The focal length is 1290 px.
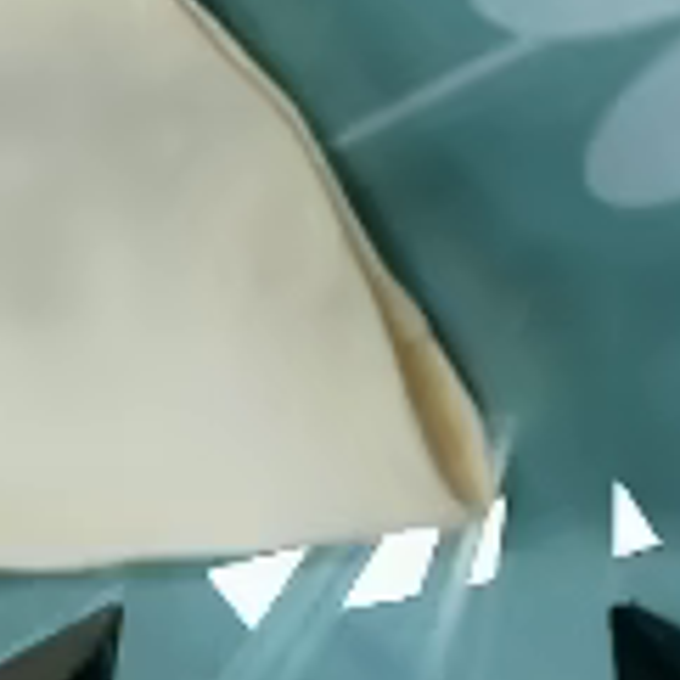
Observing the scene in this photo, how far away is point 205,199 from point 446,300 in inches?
1.42

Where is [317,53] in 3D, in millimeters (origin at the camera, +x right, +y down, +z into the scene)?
(-3, -35, 158)

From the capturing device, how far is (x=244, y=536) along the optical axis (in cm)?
21.3

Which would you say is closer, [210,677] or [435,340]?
[435,340]

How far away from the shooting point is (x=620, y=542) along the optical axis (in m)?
0.181

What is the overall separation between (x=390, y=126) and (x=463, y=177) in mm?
11

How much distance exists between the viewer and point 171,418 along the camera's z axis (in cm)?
20.3

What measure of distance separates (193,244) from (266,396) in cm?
2.6

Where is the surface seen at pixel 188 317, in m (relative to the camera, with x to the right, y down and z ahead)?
(-0.022, -0.003, 0.190)

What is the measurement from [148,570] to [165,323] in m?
0.063

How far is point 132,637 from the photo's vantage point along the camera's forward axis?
0.250 m

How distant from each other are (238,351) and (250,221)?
0.073ft

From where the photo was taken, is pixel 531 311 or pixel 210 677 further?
pixel 210 677

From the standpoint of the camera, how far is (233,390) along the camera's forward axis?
0.637 feet

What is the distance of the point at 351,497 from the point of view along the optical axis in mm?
197

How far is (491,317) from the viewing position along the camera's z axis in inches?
6.65

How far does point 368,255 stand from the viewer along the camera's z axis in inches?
6.75

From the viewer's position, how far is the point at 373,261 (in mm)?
171

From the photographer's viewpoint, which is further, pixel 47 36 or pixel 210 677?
pixel 210 677

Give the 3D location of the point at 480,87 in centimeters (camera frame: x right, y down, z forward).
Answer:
(1.6, -3.0, 15.2)

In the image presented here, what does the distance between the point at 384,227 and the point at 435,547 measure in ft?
0.185
